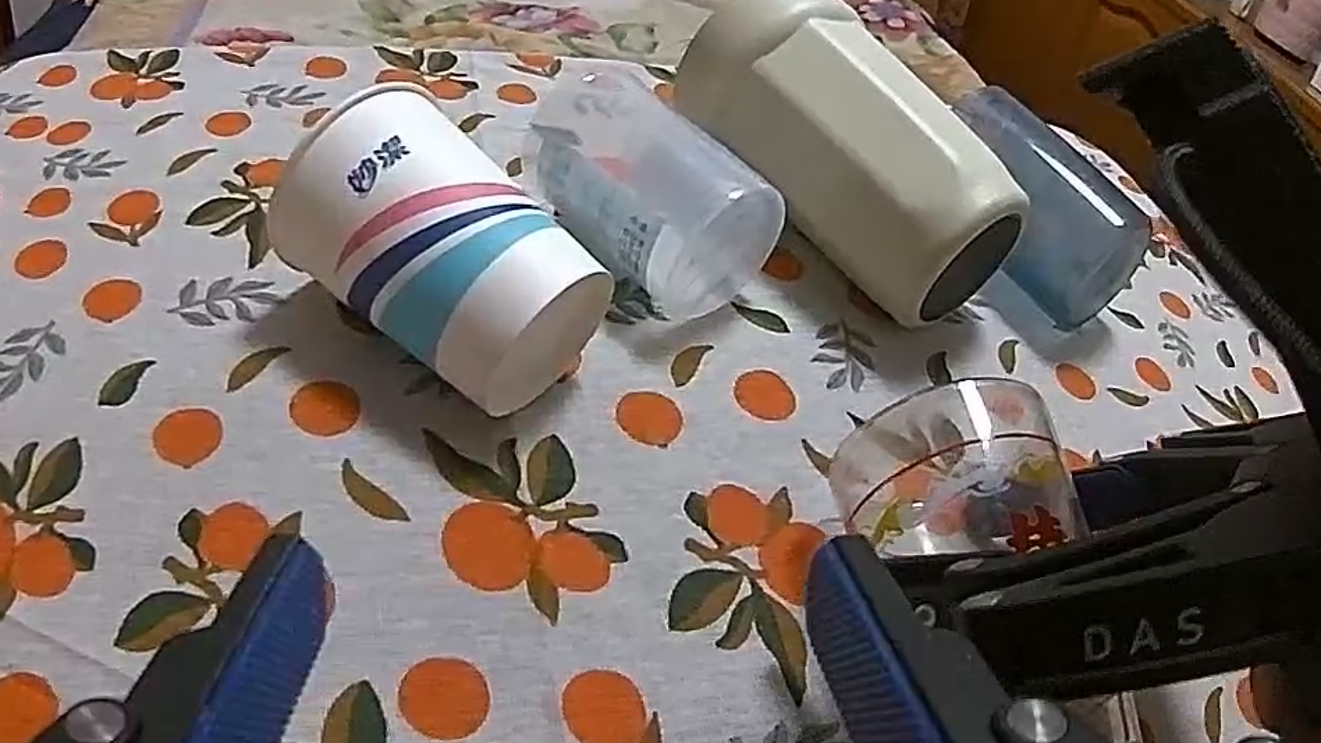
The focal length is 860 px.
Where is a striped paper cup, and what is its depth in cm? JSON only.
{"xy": [441, 267], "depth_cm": 22.1}
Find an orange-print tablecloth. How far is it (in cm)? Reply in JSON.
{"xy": [52, 462], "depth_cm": 20.8}
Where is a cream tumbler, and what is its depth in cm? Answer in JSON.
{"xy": [859, 156], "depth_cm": 28.8}
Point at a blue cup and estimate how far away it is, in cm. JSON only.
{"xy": [1054, 226], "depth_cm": 31.3}
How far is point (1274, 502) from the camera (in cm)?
10.7
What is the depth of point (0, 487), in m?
0.197
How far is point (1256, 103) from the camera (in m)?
0.108
